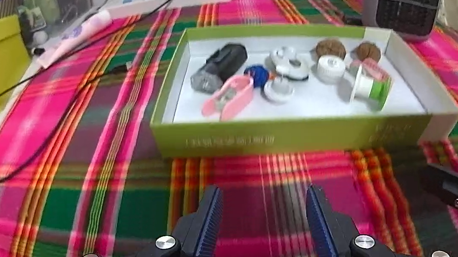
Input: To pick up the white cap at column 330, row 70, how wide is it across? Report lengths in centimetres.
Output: around 3 centimetres
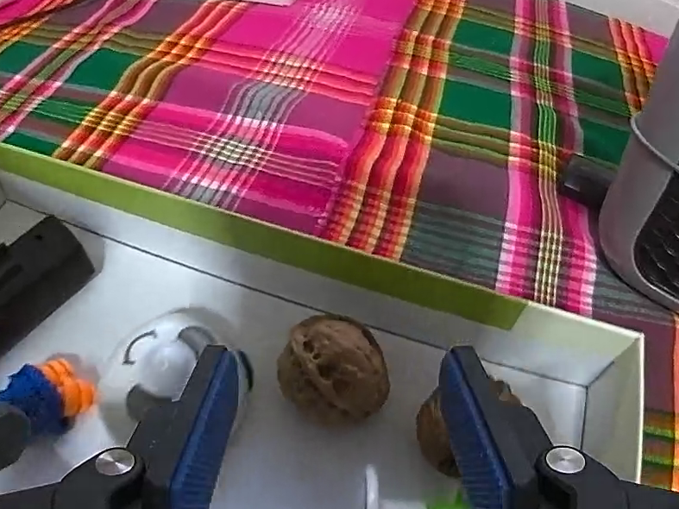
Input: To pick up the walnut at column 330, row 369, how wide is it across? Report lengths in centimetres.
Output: around 3 centimetres
